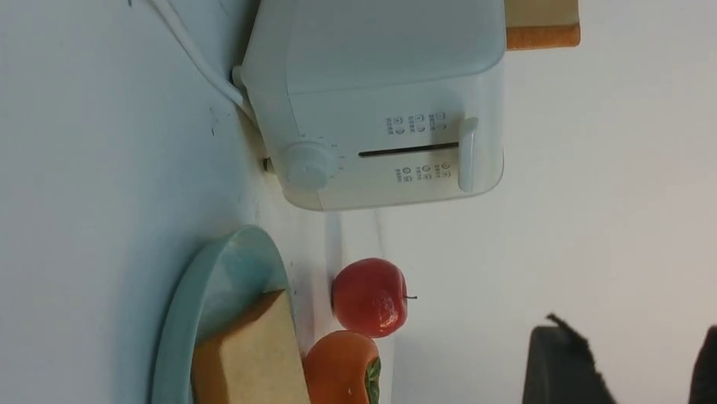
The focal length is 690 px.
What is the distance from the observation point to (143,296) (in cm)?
32.1

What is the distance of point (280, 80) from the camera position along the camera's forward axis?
0.40m

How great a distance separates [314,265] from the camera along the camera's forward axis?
0.61 m

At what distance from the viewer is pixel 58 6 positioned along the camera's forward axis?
10.35 inches

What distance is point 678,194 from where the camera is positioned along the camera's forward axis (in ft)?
2.73

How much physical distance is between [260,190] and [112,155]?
180 mm

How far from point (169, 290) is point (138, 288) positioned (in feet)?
0.09

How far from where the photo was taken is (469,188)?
1.373 feet

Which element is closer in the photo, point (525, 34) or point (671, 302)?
point (525, 34)

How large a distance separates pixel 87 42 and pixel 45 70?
0.109 feet

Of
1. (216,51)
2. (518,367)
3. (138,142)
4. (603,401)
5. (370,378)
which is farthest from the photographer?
(518,367)

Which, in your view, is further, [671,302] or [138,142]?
[671,302]

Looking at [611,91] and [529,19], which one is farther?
[611,91]

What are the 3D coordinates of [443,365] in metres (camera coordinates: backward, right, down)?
(-1.007, 0.124, 0.237)

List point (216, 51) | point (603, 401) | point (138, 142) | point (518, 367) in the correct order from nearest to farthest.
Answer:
point (603, 401) < point (138, 142) < point (216, 51) < point (518, 367)

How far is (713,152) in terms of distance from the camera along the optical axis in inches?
31.55

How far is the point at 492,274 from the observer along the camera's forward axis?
0.92 meters

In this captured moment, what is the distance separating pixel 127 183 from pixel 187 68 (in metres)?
0.09

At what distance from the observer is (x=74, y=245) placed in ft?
0.91

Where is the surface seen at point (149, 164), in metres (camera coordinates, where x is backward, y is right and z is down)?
(-0.332, -0.099, -0.018)

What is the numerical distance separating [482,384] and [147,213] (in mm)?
786

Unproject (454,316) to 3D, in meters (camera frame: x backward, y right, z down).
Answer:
(-0.965, 0.134, 0.160)

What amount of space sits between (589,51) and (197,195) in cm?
54.6
